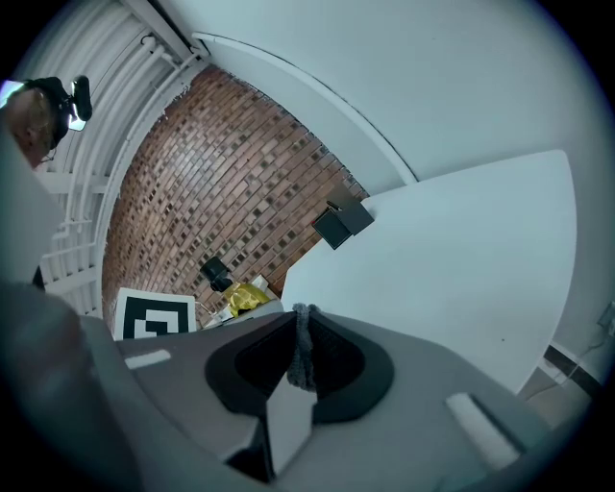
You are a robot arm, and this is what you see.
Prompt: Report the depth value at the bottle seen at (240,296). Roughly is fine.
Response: 18 cm

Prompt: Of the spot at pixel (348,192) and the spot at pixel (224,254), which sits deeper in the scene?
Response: the spot at pixel (224,254)

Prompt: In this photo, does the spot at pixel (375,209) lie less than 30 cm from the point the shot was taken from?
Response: no

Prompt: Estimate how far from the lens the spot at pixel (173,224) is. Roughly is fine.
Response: 82 cm

